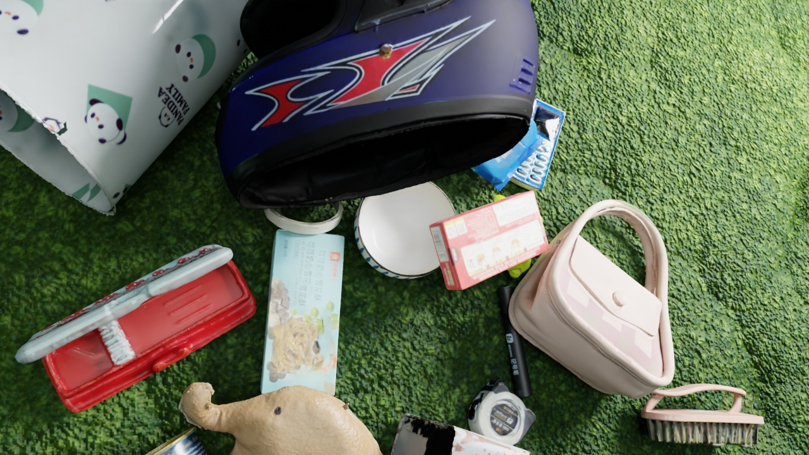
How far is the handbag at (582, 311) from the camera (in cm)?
71.2
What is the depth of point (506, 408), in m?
0.644
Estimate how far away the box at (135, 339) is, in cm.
55.5
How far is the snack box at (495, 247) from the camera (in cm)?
65.5
